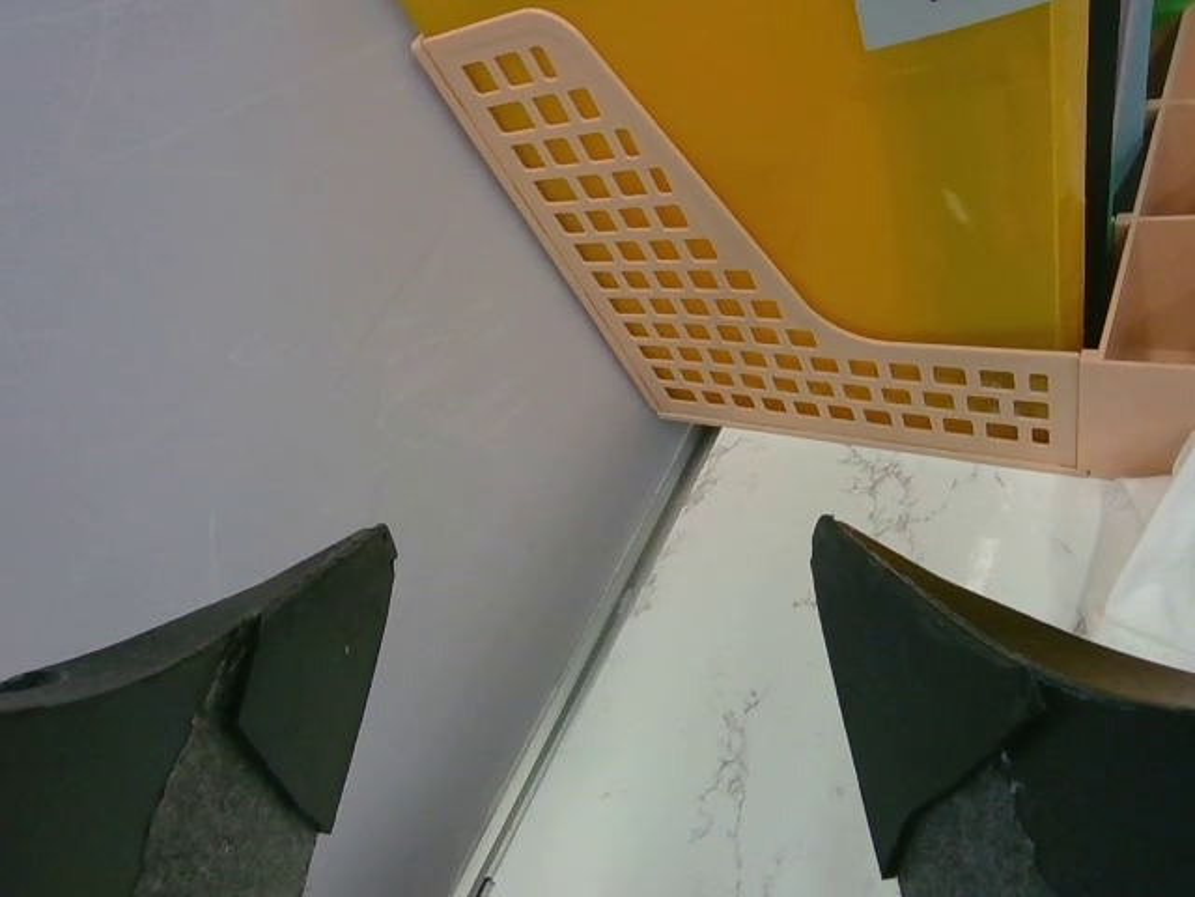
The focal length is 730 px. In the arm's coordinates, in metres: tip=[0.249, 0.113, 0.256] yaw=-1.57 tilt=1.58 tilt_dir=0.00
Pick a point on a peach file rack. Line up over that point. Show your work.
Peach file rack: at (822, 337)
Where the gripper would land: (852, 821)
Offset right in the picture ≈ 0.046 m, after correcting for the viewing angle (in raw pixels, the point is left of the landing spot)
Offset up in the picture ≈ 0.194 m
Picture right, in the arm's axes = (cos(yaw), sin(yaw)) = (cos(-1.57), sin(-1.57)) = (0.001, -1.000)
Picture up, in the arm's axes = (-sin(yaw), cos(yaw)) = (1.000, 0.001)
Move = offset right · picture right + offset up · picture up = 0.046 · (0.001, -1.000) + 0.194 · (1.000, 0.001) = (0.194, -0.046) m
New position = tip + move = (0.249, 0.113) + (0.194, -0.046) = (0.443, 0.067) m
Distance to move = √(0.194² + (-0.046)²) = 0.199 m
Already lined up (within 0.02 m)? 0.199 ≥ 0.02, so no
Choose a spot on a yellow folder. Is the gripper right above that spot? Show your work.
Yellow folder: at (841, 169)
Where the gripper would land: (852, 821)
Offset right in the picture ≈ 0.073 m
Offset up in the picture ≈ 0.179 m
Picture right, in the arm's axes = (cos(yaw), sin(yaw)) = (cos(-1.57), sin(-1.57)) = (0.001, -1.000)
Picture up, in the arm's axes = (-sin(yaw), cos(yaw)) = (1.000, 0.001)
Move = offset right · picture right + offset up · picture up = 0.073 · (0.001, -1.000) + 0.179 · (1.000, 0.001) = (0.179, -0.073) m
New position = tip + move = (0.249, 0.113) + (0.179, -0.073) = (0.428, 0.040) m
Distance to move = √(0.179² + (-0.073)²) = 0.193 m
Lined up (within 0.02 m)? 0.193 ≥ 0.02, so no
